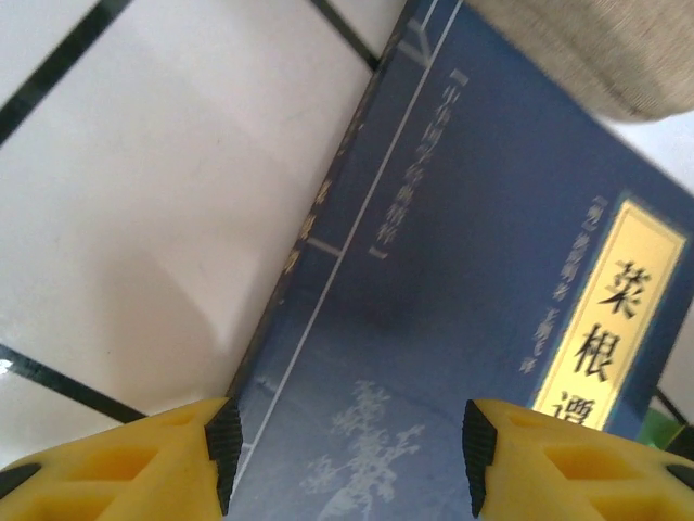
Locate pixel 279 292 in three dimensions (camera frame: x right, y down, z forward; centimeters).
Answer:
(-1.5, 0.7, 9.8)

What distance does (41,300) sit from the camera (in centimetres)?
8.4

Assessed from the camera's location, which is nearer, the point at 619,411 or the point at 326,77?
the point at 326,77

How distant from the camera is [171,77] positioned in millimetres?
86

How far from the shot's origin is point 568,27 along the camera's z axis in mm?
101

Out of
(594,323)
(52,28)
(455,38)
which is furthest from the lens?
(594,323)

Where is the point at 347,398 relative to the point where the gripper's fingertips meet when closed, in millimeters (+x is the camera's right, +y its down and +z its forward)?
(-1, -1, 13)

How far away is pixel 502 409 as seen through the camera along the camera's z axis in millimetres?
83

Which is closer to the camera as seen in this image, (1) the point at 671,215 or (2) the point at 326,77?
(2) the point at 326,77

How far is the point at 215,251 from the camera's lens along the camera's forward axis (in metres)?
0.096

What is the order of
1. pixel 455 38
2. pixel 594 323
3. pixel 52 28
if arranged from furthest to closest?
pixel 594 323, pixel 455 38, pixel 52 28

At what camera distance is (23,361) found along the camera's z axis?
0.085 m

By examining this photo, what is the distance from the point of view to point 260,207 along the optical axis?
98 mm

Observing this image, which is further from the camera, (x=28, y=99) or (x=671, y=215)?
(x=671, y=215)

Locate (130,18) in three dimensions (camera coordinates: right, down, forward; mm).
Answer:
(-41, -47, 82)

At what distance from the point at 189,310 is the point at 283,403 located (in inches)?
1.20

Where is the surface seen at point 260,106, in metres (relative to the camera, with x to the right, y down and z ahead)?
(-0.019, -0.034, 0.094)

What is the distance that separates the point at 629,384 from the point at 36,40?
188mm

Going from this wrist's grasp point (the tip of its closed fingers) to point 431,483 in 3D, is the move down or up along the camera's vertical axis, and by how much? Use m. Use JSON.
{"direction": "down", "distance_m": 0.028}

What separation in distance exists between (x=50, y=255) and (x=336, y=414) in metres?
0.072

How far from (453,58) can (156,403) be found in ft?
0.349

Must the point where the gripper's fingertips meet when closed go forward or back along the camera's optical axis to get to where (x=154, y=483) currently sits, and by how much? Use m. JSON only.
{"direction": "back", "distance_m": 0.035}

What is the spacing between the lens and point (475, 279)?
115 millimetres

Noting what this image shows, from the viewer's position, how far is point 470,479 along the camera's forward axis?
0.092 m

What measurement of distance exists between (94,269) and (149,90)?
0.038m

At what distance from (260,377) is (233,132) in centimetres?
5.5

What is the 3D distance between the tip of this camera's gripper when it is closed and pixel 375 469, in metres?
0.029
